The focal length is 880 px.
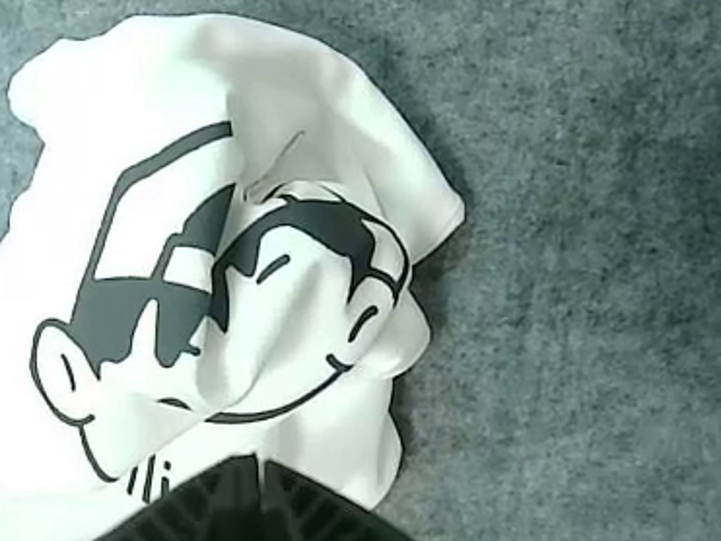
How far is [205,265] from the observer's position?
192 mm

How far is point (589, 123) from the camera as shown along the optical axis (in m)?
0.263

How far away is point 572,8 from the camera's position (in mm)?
266

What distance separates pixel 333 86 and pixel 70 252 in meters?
0.087

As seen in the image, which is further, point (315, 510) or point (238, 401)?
point (238, 401)

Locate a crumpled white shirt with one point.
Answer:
(179,327)

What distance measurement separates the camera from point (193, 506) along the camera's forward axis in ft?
0.381

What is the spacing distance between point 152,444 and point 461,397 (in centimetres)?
9.8

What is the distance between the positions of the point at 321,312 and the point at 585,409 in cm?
9.5

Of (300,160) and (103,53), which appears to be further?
(300,160)

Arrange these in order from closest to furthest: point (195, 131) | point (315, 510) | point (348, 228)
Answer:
point (315, 510)
point (195, 131)
point (348, 228)

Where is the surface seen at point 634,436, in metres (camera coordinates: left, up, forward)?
(-0.079, -0.048, 0.257)

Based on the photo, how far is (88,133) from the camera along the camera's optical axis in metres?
0.210

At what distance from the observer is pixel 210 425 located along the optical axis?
0.235 metres

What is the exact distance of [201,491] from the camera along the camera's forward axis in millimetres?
120

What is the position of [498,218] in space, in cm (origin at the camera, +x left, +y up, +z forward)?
(-4.1, 1.5, 26.7)

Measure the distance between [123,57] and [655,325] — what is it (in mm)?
164

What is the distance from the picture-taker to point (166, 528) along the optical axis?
110 mm
